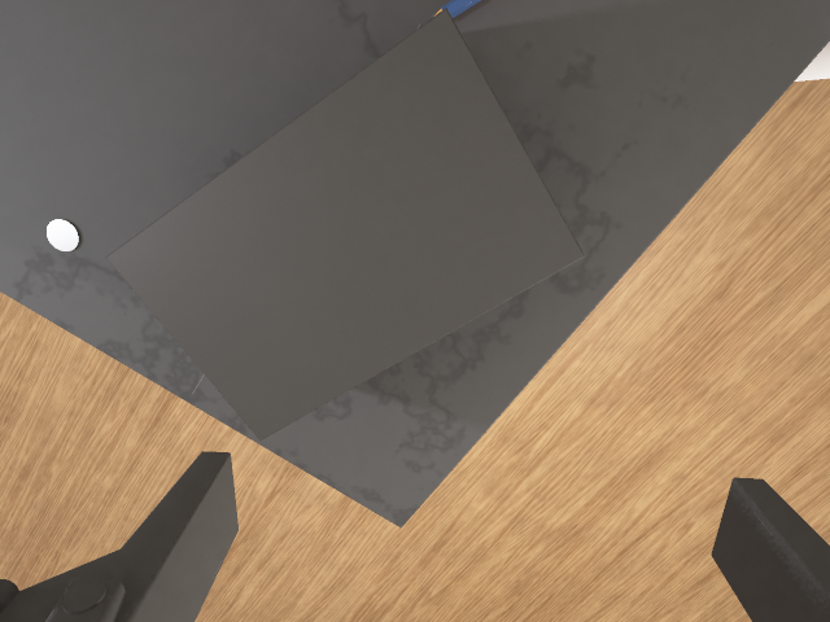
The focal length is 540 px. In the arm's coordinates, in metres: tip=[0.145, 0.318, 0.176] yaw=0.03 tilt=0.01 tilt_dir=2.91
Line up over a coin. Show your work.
Coin: pixel (62, 235)
Spot straight below the gripper: (456, 254)
Error right in the image ≈ -0.276 m
Error up in the image ≈ -0.019 m (measured in the arm's xy plane; from this camera angle, the point appears above the landing spot)
Image right, in the arm's axes = (cos(yaw), sin(yaw)) = (cos(0.03), sin(0.03)) = (1.000, 0.030)
Image up, in the arm's axes = (-sin(yaw), cos(yaw)) = (-0.030, 1.000)
Move = error right × image right + error up × image up = -0.276 × (1.000, 0.030) + (-0.019) × (-0.030, 1.000) = (-0.275, -0.027) m
Goal = tip + move = (0.145, 0.318) + (-0.275, -0.027) = (-0.130, 0.291) m
Distance to move = √((-0.275)² + (-0.027)²) = 0.276 m
Lined up already (within 0.02 m)? 0.276 ≥ 0.02, so no
